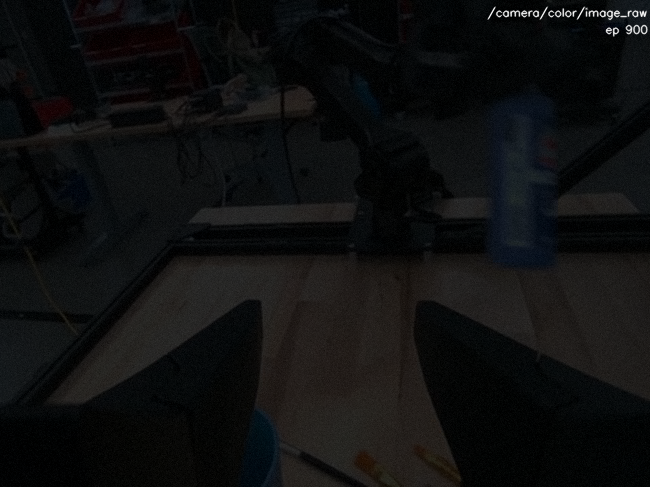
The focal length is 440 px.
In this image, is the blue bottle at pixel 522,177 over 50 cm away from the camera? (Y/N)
N
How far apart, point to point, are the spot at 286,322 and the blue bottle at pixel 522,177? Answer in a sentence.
The spot at 286,322 and the blue bottle at pixel 522,177 sit about 32.1 cm from each other.
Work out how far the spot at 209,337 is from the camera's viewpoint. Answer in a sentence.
The distance from the camera to the spot at 209,337 is 8.2 cm.
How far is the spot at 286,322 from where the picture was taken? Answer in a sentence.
From the lens, the spot at 286,322 is about 54.6 cm away.
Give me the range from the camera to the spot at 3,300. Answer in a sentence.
The depth of the spot at 3,300 is 225.9 cm.
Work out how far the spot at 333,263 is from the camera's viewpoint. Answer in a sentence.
The camera is separated from the spot at 333,263 by 65.1 cm.
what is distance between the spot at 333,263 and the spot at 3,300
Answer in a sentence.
The distance separating the spot at 333,263 and the spot at 3,300 is roughly 239.7 cm.
